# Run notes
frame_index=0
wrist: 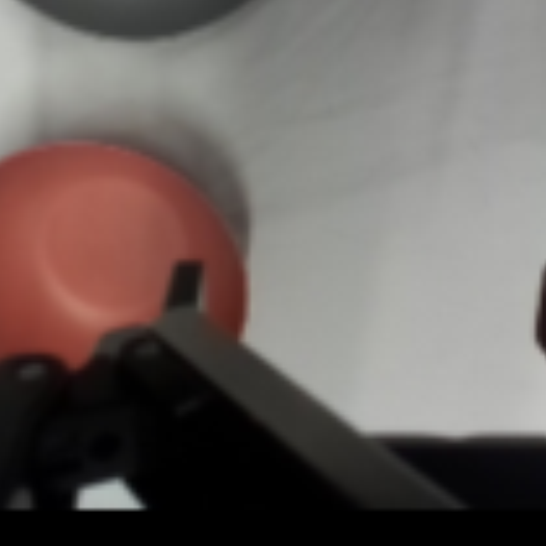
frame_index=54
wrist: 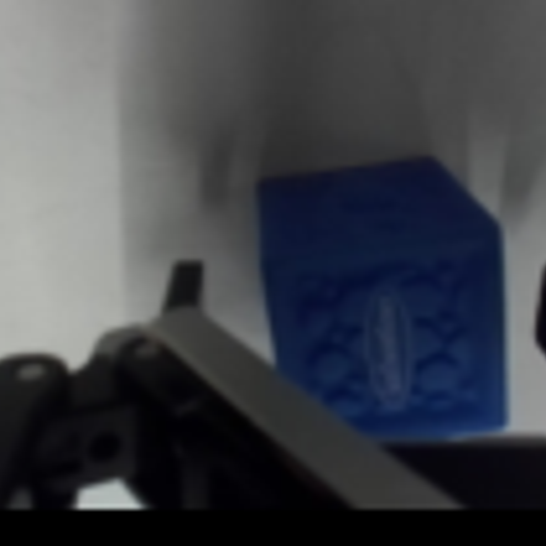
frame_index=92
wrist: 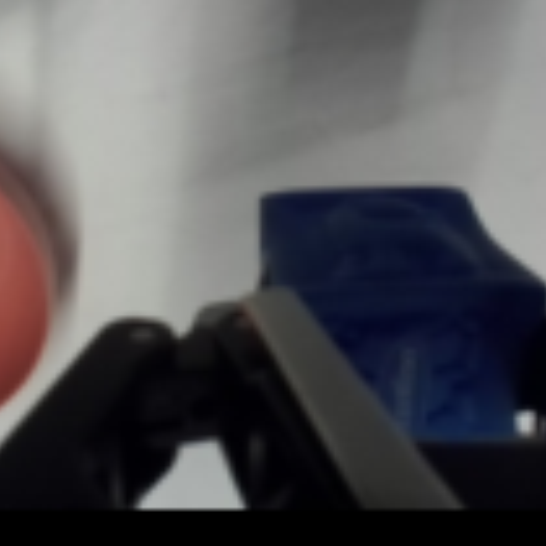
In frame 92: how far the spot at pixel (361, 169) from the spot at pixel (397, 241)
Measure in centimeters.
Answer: 20.8 centimetres
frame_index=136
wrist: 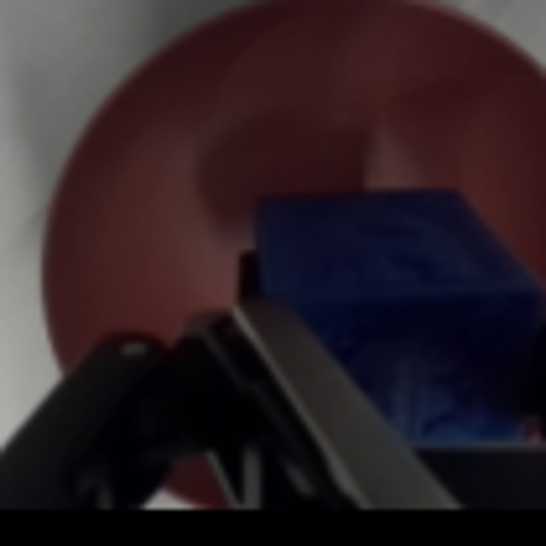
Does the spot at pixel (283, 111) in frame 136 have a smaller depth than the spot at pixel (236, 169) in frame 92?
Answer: yes
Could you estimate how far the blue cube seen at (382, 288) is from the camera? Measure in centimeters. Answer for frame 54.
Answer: 14.1 centimetres
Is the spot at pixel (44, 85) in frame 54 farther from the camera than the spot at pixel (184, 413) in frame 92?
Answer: yes
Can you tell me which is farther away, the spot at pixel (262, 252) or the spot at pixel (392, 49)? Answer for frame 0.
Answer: the spot at pixel (262, 252)
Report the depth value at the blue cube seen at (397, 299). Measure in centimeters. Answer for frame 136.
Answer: 12.2 centimetres
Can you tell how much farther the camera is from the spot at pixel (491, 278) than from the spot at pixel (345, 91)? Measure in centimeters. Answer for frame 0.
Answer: 5.5 centimetres
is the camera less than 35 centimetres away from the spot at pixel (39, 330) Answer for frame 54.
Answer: yes
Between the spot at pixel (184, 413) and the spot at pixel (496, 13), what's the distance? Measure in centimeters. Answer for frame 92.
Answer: 27.8 centimetres
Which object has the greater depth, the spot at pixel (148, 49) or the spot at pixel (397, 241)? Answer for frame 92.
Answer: the spot at pixel (148, 49)
